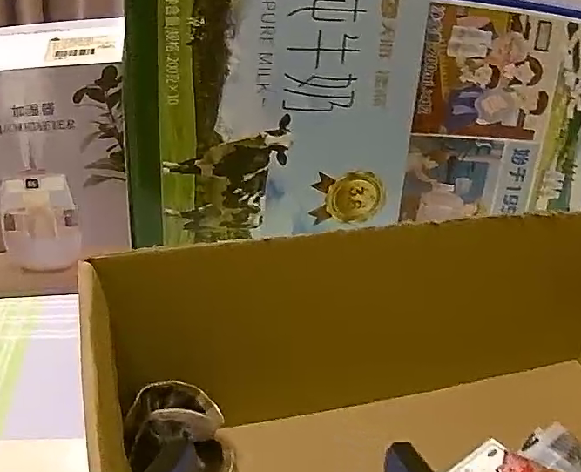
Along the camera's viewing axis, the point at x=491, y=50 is 0.483 metres out.
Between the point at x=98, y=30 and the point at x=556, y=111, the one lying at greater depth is the point at x=556, y=111.
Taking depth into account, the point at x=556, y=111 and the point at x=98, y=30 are 0.370 metres apart.
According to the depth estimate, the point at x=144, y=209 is 0.458 metres from the camera.
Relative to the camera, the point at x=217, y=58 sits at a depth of 0.410 metres.
